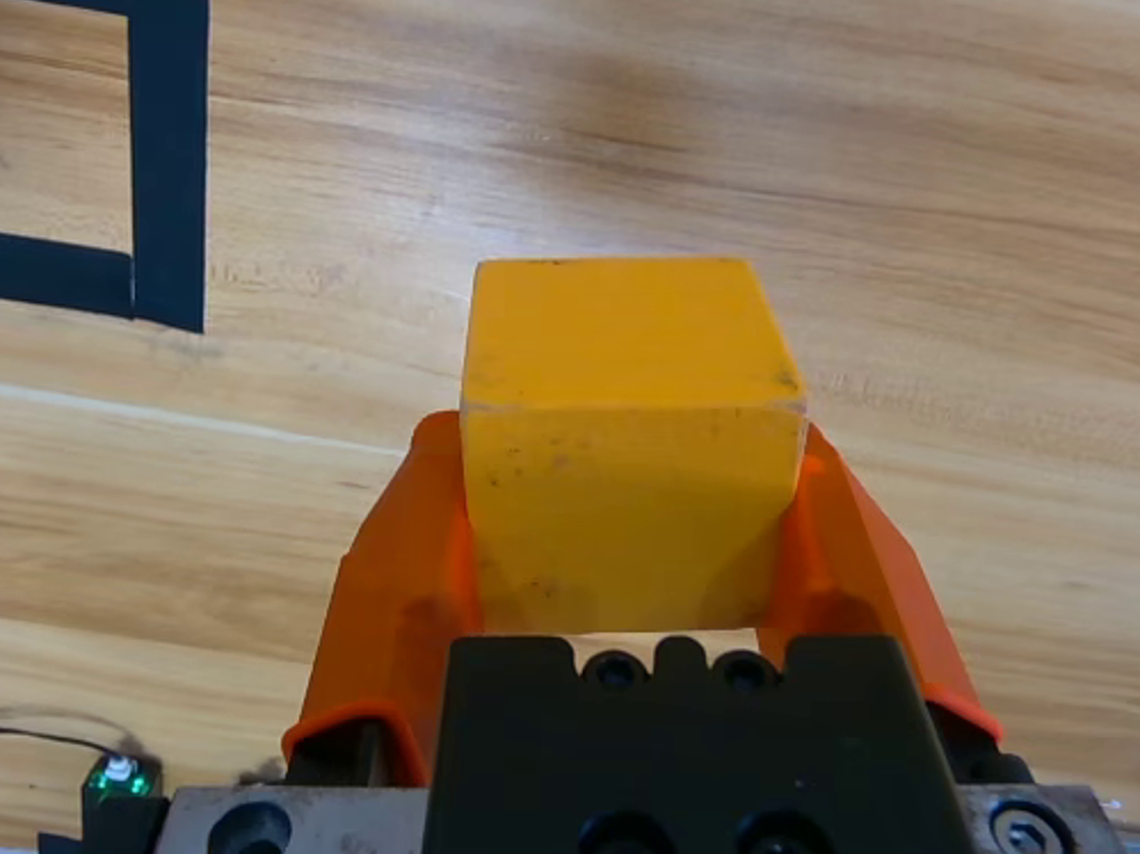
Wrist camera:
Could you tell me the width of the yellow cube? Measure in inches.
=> approx. 1.6 in
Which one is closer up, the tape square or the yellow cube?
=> the yellow cube
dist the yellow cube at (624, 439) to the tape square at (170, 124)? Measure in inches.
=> approx. 7.2 in
